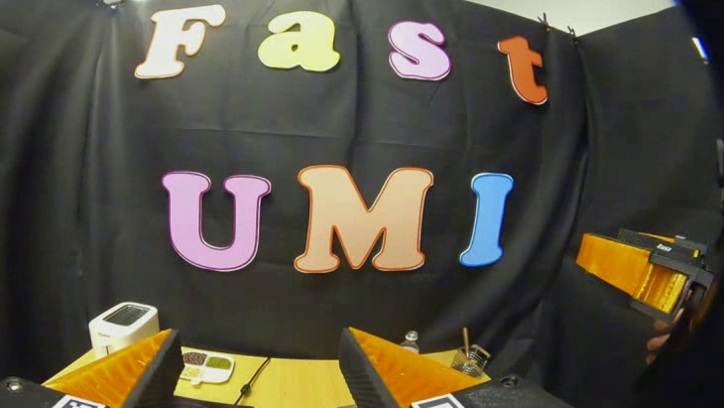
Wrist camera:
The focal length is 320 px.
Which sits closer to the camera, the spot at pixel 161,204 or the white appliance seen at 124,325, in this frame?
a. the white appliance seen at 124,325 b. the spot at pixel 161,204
a.

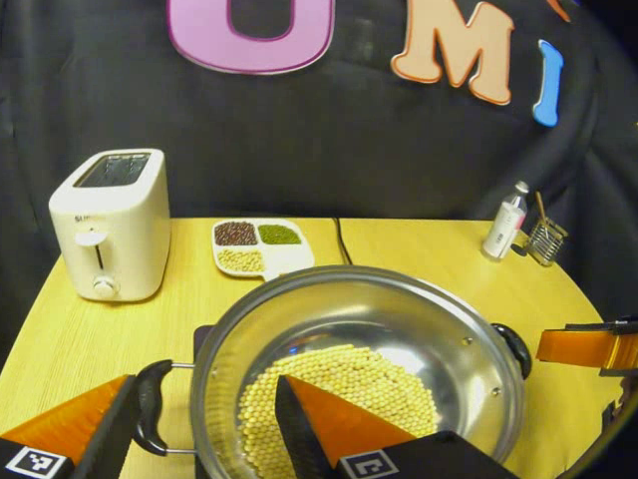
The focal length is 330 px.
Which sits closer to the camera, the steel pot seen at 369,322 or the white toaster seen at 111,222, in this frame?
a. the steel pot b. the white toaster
a.

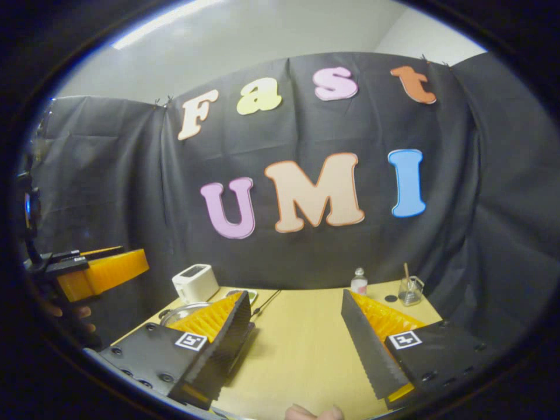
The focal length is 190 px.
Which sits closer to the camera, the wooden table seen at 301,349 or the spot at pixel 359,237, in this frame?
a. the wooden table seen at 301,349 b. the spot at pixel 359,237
a.

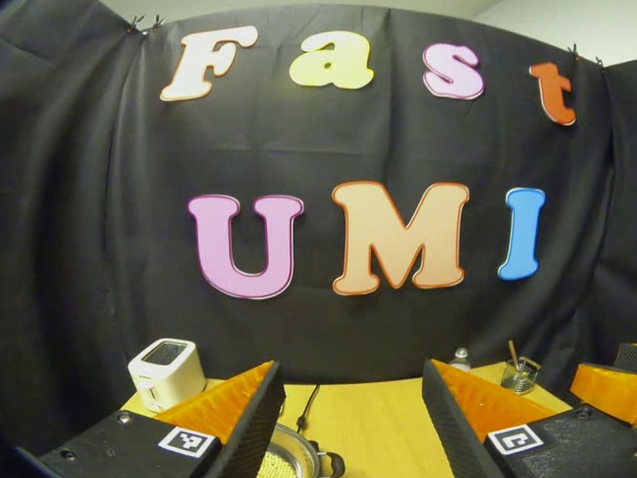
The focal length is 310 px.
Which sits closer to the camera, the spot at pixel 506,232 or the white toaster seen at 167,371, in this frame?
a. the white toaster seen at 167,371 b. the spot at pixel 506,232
a.

